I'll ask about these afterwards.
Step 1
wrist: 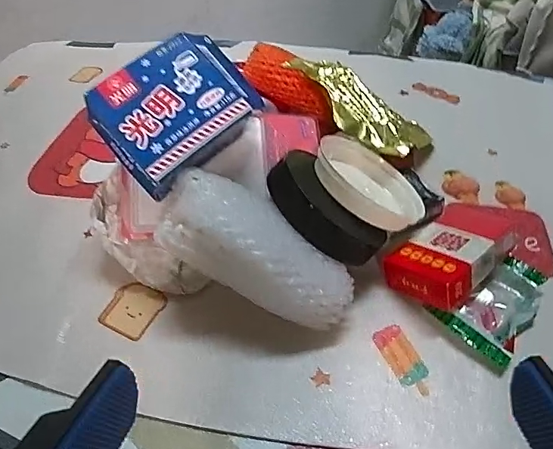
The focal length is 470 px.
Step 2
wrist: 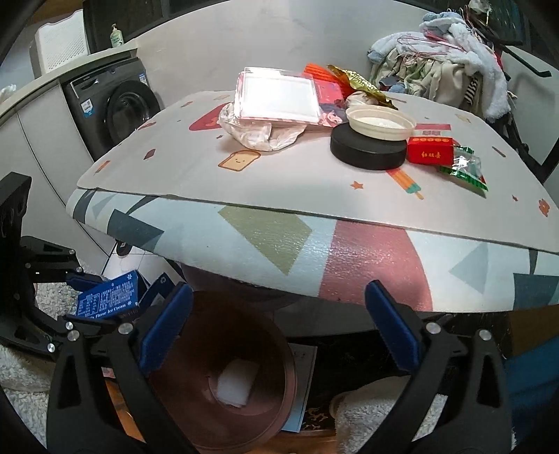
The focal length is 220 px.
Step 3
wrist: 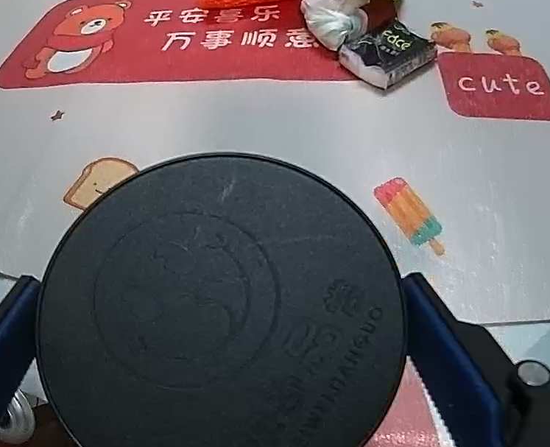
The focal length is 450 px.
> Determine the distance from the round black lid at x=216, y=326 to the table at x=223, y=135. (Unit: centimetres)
20.6 cm.
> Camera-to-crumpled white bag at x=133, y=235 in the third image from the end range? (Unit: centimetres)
30.9 cm.
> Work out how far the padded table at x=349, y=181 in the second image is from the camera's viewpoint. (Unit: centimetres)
19.6 cm.
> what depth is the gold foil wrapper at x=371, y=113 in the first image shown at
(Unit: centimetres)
38.5 cm.
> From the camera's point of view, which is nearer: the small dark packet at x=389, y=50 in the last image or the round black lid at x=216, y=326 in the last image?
The round black lid.
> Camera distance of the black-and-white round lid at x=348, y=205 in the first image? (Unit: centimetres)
30.3 cm.
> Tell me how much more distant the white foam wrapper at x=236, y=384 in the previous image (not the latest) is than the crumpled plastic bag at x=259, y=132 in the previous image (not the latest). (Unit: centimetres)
9.9 cm.
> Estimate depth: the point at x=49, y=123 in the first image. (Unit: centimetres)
50.1 cm.
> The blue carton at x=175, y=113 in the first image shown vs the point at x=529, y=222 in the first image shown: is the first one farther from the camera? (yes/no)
No.
